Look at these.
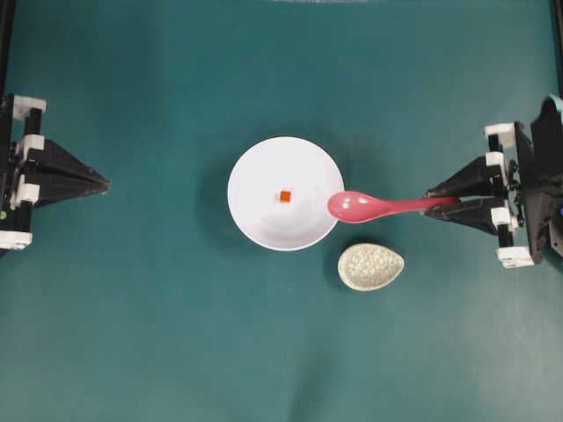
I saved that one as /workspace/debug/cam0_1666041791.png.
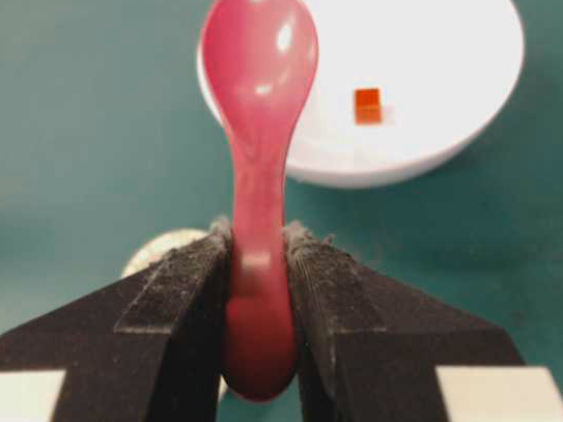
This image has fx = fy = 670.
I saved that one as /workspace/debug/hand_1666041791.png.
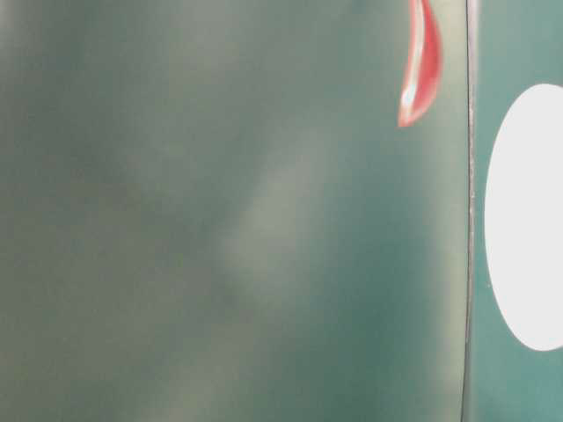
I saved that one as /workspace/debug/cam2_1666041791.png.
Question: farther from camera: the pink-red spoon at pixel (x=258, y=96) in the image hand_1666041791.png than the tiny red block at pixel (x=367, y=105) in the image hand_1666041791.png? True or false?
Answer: false

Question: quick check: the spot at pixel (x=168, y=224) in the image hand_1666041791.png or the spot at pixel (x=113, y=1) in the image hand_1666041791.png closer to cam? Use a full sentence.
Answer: Comparing how far the spot at pixel (x=168, y=224) in the image hand_1666041791.png and the spot at pixel (x=113, y=1) in the image hand_1666041791.png are from the camera, the nearer is the spot at pixel (x=168, y=224) in the image hand_1666041791.png.

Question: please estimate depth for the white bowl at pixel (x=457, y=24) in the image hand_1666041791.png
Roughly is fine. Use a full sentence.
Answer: The distance from the camera to the white bowl at pixel (x=457, y=24) in the image hand_1666041791.png is 36 centimetres.

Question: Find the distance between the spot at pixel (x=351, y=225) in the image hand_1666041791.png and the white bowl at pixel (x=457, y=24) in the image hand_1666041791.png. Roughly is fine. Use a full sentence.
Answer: Measured point to point, the spot at pixel (x=351, y=225) in the image hand_1666041791.png and the white bowl at pixel (x=457, y=24) in the image hand_1666041791.png are 12 centimetres apart.

